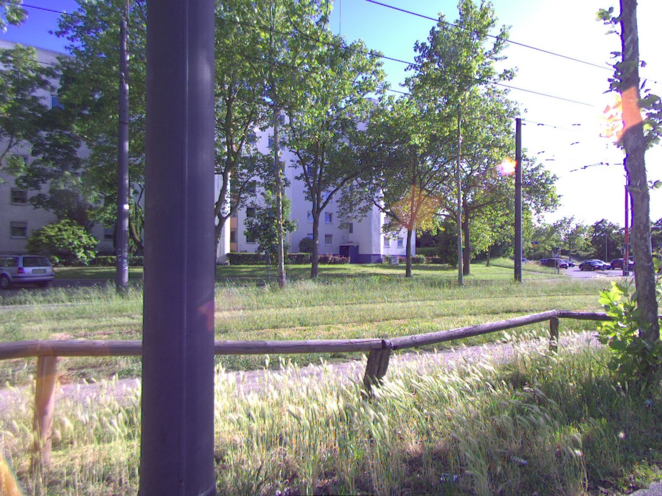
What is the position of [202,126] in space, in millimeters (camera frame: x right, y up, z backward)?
(-609, 556, -1955)

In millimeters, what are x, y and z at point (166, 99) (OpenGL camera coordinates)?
(-723, 627, -1812)

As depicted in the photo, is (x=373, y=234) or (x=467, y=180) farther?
(x=373, y=234)

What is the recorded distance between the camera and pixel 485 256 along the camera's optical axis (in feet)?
179

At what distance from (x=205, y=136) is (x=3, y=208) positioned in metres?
42.6

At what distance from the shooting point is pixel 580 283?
60.0ft

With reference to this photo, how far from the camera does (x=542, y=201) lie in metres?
32.0

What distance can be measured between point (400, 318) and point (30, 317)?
25.5 ft

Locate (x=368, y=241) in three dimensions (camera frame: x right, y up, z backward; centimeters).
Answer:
(475, 81, -5154)

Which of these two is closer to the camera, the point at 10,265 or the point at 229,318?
the point at 229,318

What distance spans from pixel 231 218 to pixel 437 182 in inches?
898

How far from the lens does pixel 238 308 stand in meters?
10.0

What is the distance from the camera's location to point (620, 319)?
4290mm

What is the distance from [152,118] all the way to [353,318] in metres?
7.31

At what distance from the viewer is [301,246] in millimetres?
48317

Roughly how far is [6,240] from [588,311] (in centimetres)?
4286

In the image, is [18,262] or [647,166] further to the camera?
[18,262]

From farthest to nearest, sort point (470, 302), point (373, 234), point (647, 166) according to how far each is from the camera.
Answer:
1. point (373, 234)
2. point (470, 302)
3. point (647, 166)

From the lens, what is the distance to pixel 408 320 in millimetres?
8467

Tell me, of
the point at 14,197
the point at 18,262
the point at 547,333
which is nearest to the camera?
the point at 547,333

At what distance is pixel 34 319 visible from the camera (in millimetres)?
8328

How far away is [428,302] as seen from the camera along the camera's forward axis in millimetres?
10966

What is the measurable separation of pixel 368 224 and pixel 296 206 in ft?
30.6
